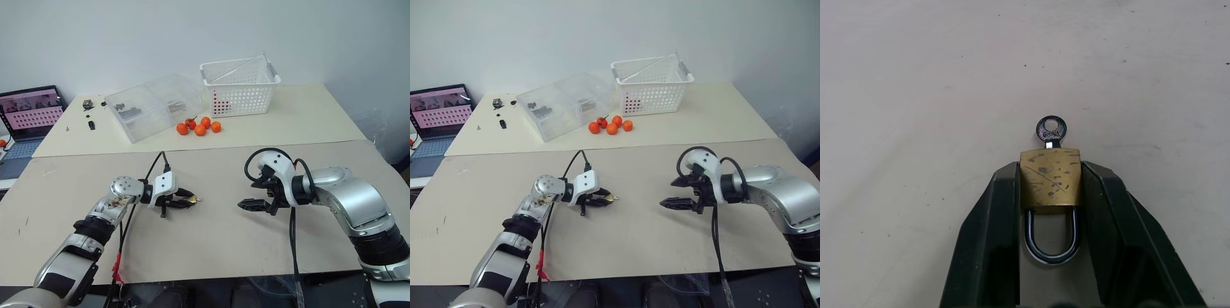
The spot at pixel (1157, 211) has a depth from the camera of 86 millimetres.
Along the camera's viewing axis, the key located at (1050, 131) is 105 millimetres out.
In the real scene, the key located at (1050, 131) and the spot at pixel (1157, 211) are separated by 48 millimetres, point to point.
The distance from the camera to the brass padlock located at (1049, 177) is 89 millimetres.
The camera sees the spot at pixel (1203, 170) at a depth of 91 millimetres.
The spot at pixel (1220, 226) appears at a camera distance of 81 millimetres.
